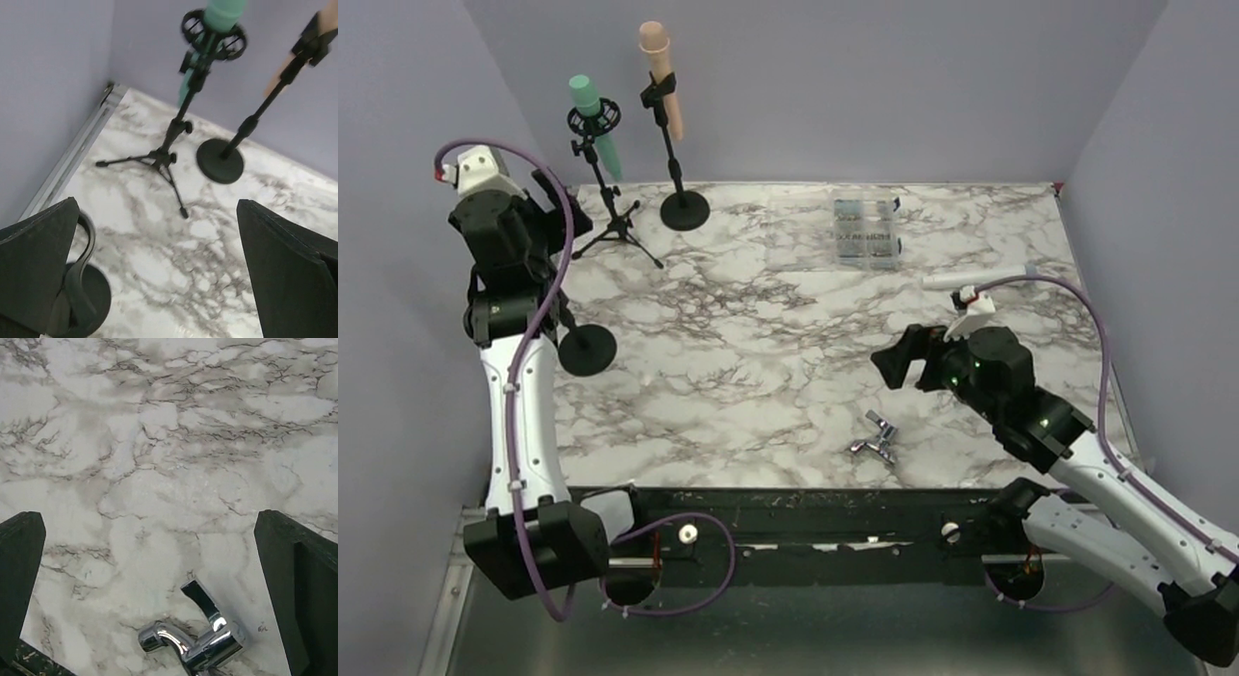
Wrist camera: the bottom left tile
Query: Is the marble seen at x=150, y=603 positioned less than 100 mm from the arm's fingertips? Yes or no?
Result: No.
